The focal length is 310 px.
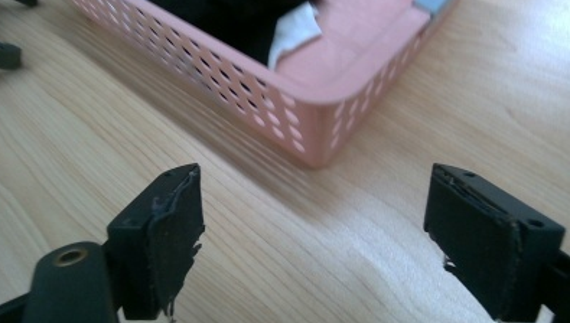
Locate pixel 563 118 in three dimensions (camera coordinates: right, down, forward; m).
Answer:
(0.170, -0.026, 0.189)

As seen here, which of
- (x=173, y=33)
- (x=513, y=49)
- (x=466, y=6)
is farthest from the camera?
(x=466, y=6)

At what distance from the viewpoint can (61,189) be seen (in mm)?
210

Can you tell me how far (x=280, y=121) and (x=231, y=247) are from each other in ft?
0.252

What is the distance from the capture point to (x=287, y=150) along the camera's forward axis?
195 mm

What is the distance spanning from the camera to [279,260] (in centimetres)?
17.3

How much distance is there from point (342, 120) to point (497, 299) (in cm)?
10.9

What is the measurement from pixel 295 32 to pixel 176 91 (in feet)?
0.323

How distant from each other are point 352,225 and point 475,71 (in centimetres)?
13.8

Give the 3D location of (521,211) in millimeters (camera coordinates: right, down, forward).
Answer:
(51, 11, 67)

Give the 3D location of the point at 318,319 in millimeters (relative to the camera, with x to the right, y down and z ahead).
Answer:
(17, 81, 158)

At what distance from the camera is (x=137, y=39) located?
0.225 m

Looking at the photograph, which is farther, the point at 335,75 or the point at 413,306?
the point at 335,75

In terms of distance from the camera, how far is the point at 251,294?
0.548 ft

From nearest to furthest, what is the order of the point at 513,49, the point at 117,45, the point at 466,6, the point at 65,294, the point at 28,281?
the point at 65,294
the point at 28,281
the point at 513,49
the point at 466,6
the point at 117,45

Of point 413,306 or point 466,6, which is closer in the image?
point 413,306

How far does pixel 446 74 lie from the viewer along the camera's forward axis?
0.213 m

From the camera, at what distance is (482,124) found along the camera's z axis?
0.193 m

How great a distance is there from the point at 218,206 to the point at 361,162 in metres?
0.091

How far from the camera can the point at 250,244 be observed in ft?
0.587

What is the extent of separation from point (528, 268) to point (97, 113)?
0.865 ft

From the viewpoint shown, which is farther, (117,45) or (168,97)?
(117,45)

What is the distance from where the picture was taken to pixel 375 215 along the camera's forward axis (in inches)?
6.98
